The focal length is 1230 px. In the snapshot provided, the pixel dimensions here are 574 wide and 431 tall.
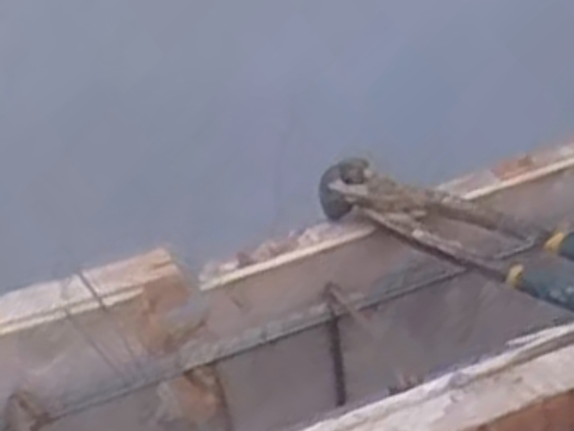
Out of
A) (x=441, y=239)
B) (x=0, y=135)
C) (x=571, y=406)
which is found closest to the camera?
(x=571, y=406)

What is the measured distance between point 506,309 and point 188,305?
0.515ft

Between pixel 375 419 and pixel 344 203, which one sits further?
pixel 344 203

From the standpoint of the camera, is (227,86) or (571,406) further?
(227,86)

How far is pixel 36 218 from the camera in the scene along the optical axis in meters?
1.311

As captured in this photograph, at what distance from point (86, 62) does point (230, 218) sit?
22.8 cm

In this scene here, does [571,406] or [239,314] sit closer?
[571,406]

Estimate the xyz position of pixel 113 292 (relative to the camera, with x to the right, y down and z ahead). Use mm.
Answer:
(-77, 34, 559)

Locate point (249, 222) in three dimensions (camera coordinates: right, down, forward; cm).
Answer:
(-4.1, 0.8, 136.3)

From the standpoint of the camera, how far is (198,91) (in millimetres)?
1327

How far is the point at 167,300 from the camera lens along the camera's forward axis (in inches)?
22.12

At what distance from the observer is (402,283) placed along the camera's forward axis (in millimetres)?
576

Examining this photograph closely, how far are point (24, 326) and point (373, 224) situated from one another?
0.530ft

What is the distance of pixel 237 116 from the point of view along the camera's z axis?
134.3cm

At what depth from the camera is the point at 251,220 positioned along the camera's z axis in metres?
1.361

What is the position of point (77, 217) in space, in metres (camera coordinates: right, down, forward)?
(-0.219, 0.002, 1.325)

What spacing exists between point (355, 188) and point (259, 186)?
2.580ft

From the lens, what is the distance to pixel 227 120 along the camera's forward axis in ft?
4.399

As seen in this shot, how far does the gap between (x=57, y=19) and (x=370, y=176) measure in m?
0.757

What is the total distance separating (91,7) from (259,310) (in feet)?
2.520

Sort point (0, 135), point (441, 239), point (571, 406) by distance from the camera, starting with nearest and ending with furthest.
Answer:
point (571, 406), point (441, 239), point (0, 135)

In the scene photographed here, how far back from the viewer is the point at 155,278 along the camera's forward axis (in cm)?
56.4

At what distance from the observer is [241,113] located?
4.410 feet
